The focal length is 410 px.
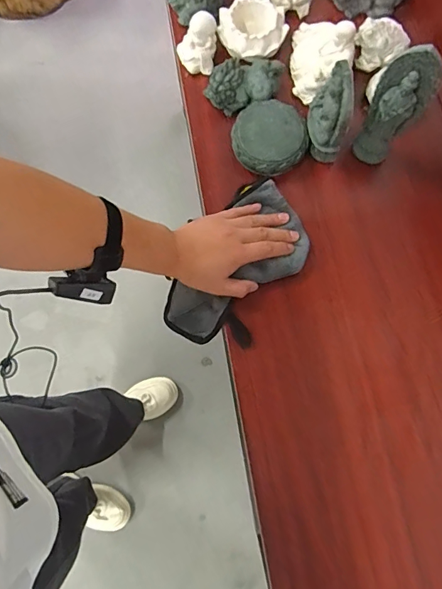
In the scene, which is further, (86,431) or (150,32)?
(150,32)

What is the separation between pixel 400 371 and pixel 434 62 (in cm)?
37.8

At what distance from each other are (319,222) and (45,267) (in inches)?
15.54

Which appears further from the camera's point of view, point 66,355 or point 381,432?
point 66,355

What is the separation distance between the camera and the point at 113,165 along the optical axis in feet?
6.592

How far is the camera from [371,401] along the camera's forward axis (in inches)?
21.61

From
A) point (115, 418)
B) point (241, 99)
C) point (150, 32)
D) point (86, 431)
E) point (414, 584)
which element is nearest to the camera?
point (414, 584)

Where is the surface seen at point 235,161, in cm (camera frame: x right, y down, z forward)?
(2.1, -20.2, 63.0)

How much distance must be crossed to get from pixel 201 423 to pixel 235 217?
100.6 centimetres

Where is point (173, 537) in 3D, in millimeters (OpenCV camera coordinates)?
(-155, 793, 1351)

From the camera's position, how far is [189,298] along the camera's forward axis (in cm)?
58.4

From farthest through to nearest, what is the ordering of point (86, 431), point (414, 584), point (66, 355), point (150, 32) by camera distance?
point (150, 32) > point (66, 355) > point (86, 431) > point (414, 584)

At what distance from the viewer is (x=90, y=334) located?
1.469 m

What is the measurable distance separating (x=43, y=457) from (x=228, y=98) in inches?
28.06

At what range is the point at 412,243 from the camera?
60.8 cm

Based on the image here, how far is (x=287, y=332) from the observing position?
582mm

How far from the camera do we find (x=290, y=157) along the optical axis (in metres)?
0.608

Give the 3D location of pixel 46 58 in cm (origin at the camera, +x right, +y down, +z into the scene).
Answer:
(-77.4, -104.8, 184.0)

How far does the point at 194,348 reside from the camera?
4.863ft

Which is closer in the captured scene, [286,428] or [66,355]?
[286,428]

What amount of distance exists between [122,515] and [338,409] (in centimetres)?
104.7

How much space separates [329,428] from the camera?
0.547 metres

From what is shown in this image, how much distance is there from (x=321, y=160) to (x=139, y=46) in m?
1.562
